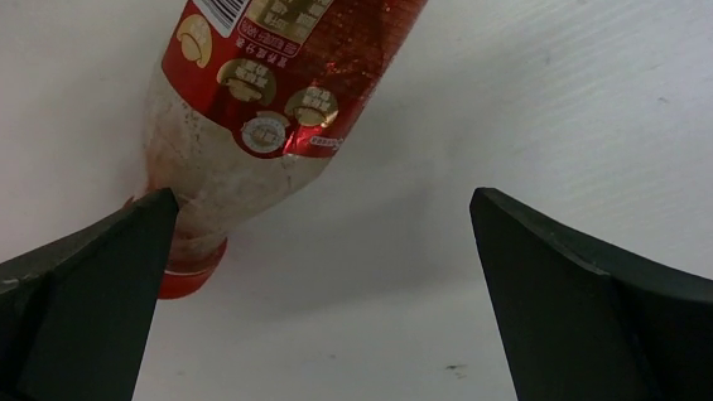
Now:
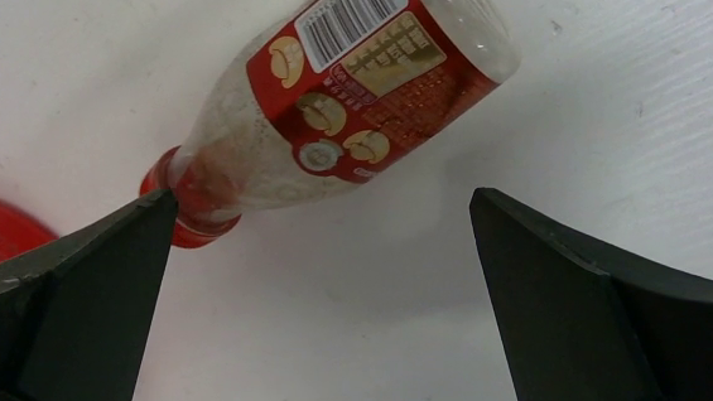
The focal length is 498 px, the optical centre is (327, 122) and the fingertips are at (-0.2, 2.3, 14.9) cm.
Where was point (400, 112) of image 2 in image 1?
[332, 56]
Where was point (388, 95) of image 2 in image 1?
[309, 38]
